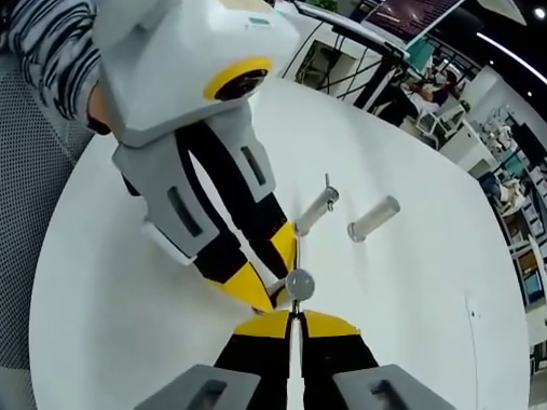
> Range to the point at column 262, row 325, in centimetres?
9.1 centimetres
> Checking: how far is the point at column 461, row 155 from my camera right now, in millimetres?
2291 millimetres
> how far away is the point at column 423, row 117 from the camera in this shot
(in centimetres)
186.5 centimetres
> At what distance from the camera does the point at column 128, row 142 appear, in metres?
0.080 metres
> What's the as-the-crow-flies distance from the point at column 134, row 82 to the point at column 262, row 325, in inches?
4.2 inches
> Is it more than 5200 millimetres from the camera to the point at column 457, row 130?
no
